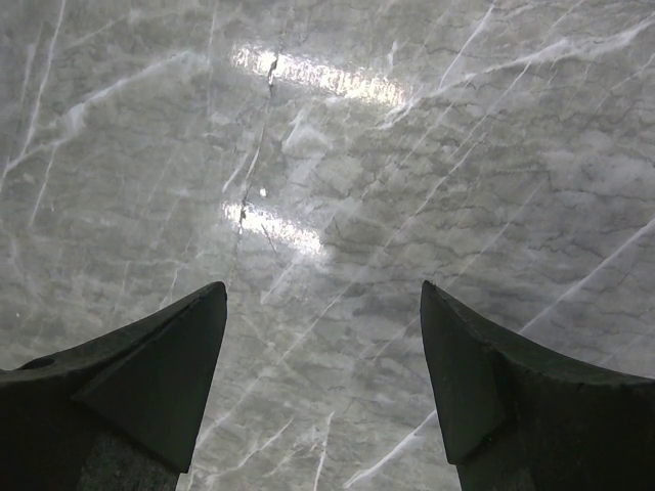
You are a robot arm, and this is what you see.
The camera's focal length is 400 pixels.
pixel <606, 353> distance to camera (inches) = 7.0
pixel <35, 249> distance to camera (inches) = 10.1
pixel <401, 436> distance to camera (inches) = 8.4
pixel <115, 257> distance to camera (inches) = 9.4
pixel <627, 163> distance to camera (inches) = 6.3
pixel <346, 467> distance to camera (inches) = 9.0
